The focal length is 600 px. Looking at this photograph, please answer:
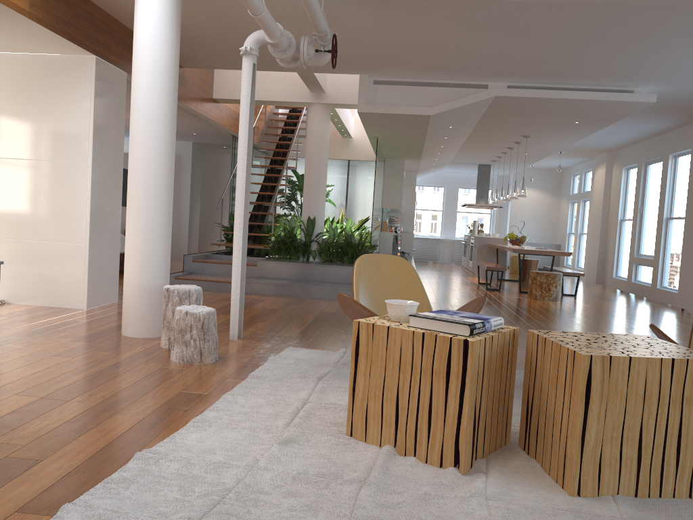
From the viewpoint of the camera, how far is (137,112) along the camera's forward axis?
4.31 metres

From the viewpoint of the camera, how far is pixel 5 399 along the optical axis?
2822mm

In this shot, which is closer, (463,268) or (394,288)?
(394,288)

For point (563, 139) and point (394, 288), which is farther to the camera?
point (563, 139)

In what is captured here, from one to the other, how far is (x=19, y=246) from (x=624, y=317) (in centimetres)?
664

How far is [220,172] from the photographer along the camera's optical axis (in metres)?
13.1

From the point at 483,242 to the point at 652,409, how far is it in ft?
33.2

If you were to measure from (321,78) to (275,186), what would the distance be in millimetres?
2727

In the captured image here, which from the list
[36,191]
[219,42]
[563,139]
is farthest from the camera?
[563,139]

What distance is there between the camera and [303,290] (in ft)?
23.9

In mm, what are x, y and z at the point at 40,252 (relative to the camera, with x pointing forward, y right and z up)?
(5478, -2789, 71)

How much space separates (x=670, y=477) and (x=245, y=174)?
328 cm

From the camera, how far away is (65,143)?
17.7 ft

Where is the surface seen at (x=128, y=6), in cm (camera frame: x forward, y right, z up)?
(527, -192, 222)

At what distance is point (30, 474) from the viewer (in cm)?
206

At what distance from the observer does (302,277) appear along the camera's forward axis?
787 centimetres

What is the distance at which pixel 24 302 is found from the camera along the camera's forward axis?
5.52 meters

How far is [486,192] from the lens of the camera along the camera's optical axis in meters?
14.2

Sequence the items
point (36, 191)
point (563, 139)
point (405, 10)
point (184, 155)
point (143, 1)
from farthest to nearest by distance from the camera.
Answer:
point (184, 155), point (563, 139), point (36, 191), point (405, 10), point (143, 1)

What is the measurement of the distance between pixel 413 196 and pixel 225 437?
40.5ft

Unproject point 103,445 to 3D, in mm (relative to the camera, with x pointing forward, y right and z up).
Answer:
(2347, -952, -727)

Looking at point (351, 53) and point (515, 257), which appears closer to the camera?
point (351, 53)

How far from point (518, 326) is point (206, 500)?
15.5 feet
